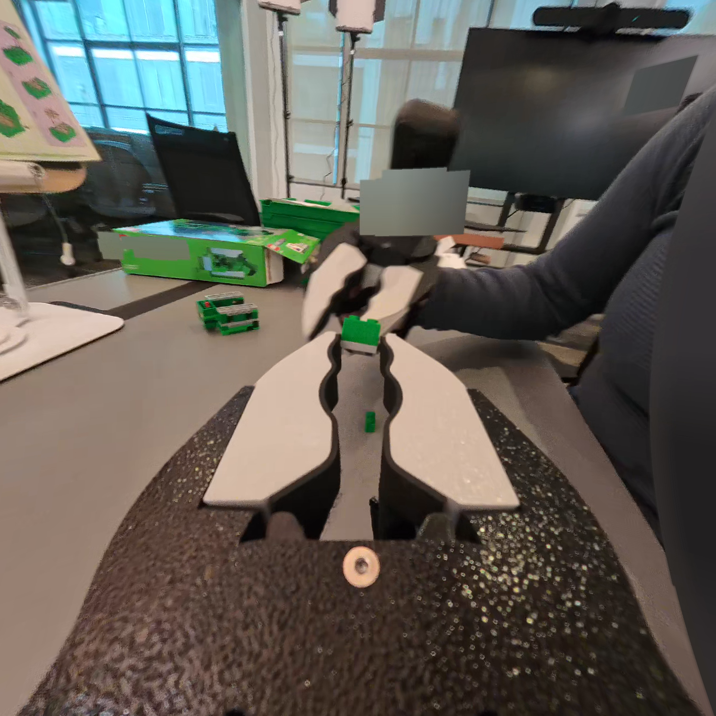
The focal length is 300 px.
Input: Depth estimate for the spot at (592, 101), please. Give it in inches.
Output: 85.4 in
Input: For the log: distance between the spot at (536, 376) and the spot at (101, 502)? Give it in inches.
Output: 17.2 in
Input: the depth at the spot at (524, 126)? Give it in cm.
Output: 231.5 cm
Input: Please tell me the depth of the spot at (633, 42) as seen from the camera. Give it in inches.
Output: 78.7 in
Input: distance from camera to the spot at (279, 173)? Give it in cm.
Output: 413.8 cm
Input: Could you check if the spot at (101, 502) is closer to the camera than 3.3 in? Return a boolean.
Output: False
